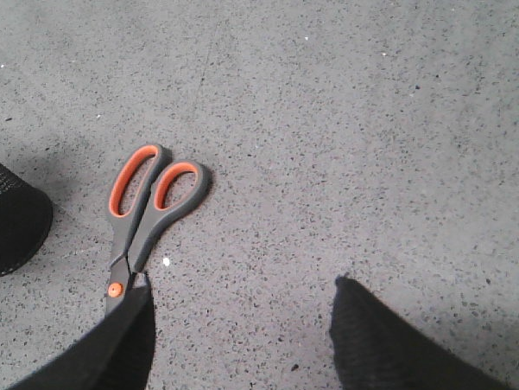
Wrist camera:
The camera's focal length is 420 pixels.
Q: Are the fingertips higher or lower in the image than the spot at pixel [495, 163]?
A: lower
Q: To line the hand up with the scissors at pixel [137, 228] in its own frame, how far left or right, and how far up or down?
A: 78 mm left; 60 mm down
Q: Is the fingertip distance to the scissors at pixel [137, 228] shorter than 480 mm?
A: yes
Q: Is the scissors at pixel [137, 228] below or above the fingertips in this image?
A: above
